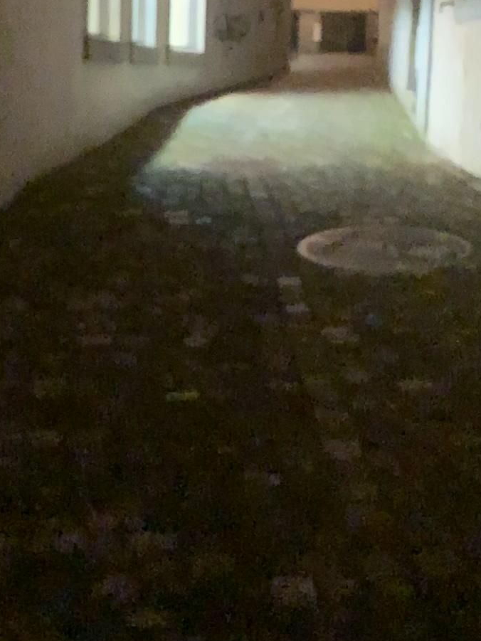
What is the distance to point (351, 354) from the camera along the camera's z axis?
134 inches

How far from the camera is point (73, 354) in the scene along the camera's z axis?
342cm

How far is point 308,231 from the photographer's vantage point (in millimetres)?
4811

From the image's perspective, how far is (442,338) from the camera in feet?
11.6

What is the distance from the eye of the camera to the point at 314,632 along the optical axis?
206cm

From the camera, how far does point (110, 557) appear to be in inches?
90.3

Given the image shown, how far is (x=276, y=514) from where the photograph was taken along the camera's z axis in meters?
2.48
